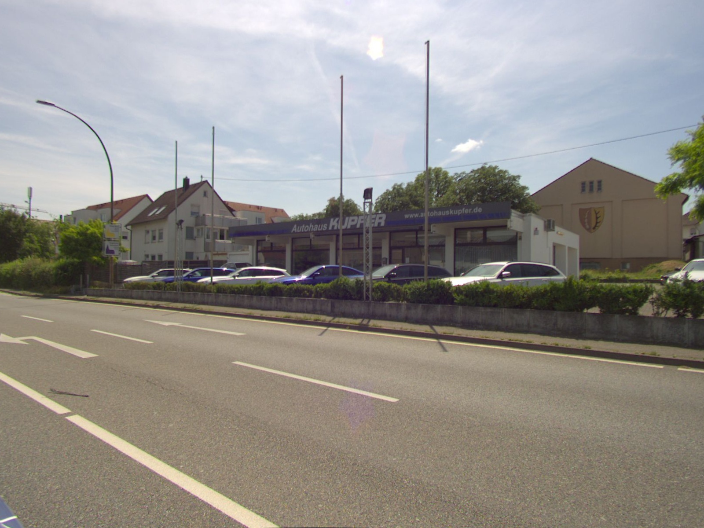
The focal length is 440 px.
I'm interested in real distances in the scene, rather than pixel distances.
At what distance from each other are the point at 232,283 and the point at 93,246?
1177cm

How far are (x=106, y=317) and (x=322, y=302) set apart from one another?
7156 millimetres

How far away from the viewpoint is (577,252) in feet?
101

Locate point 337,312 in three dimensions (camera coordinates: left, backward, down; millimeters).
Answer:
(438, -12661, 1366)

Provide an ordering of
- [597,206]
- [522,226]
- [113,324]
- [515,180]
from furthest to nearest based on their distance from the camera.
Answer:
[597,206] → [515,180] → [522,226] → [113,324]

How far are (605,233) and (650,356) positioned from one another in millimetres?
48193

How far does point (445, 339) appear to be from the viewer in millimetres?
8923

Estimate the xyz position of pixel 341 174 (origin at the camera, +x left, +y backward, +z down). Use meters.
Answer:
(0.36, -13.60, -2.70)

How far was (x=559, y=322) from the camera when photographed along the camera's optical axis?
29.3 ft

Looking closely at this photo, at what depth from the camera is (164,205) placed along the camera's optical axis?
2051 inches

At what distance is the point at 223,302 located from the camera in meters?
16.1

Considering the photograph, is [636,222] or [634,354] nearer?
[634,354]

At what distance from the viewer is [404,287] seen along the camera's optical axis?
11.6m

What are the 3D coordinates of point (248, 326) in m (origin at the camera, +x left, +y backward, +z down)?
(2.75, -11.48, 1.62)

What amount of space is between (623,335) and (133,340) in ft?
31.3

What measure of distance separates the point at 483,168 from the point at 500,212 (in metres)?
29.8

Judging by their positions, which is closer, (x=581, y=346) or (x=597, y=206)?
(x=581, y=346)

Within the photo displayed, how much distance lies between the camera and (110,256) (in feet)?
75.9

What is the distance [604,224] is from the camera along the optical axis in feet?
162

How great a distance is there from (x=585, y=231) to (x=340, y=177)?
4482 centimetres

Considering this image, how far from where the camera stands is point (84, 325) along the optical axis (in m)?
11.8

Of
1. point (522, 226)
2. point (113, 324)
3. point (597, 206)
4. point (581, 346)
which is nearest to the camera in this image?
point (581, 346)

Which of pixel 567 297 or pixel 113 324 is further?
pixel 113 324
